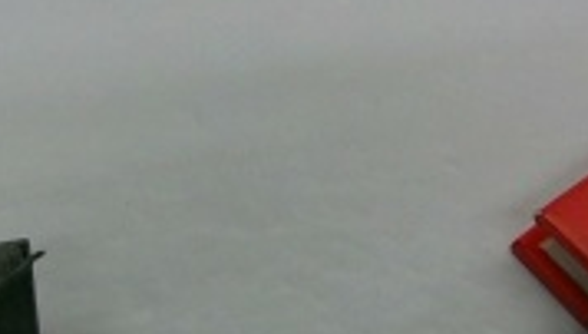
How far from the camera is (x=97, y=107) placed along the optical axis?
127 millimetres

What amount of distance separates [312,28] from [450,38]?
0.026 meters

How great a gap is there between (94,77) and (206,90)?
2.1 centimetres

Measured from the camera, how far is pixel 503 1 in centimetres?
14.5

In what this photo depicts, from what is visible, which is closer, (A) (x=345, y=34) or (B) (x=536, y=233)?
(B) (x=536, y=233)

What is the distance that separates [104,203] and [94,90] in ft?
0.079

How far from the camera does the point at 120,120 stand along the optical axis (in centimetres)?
12.6

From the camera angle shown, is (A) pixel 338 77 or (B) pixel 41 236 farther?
(A) pixel 338 77

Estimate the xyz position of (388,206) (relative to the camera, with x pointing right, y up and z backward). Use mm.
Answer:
(15, -7, -118)

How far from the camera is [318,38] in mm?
138

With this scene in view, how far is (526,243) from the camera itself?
0.365 ft

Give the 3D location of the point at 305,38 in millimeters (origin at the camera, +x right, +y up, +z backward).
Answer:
(2, 24, -138)

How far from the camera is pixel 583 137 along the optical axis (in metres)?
0.127

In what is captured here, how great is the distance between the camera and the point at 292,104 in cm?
12.9

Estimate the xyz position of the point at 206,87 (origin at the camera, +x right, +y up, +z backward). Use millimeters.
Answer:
(-16, 14, -131)

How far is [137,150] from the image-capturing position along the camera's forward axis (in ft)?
0.401

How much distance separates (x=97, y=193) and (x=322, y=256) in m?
0.038

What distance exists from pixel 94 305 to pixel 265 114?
1.76 inches

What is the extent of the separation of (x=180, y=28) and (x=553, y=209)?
0.075 m

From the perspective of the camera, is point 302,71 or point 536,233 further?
point 302,71

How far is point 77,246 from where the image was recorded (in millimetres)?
111
